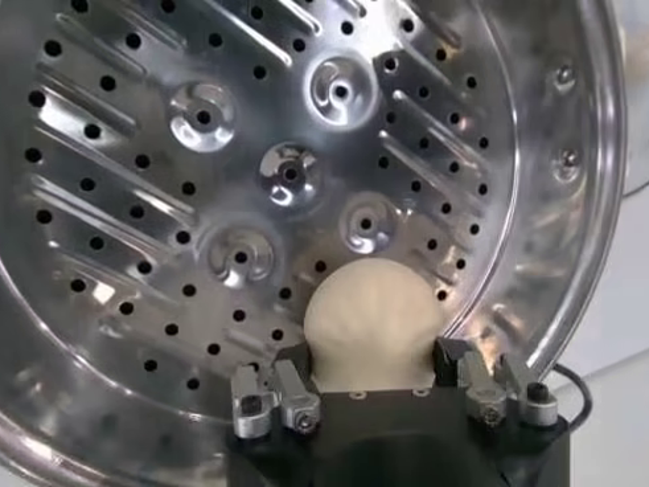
From where the picture was taken, the surface at (290, 80) is about 23cm away.
The perforated floor @ (123, 199) and the surface at (205, 342) are 8cm apart.
The distance between the lens and the perforated floor @ (123, 199) is 22cm.
Measured from the camera, the closer of the surface at (205, 342) and the surface at (640, 454) is the surface at (205, 342).
Relative to the camera, the surface at (65, 267) sits at a depth of 22cm.
The range offset of the surface at (46, 432) beyond the surface at (339, 430) is 6cm.
The surface at (204, 78) lies at roughly 22cm from the camera.
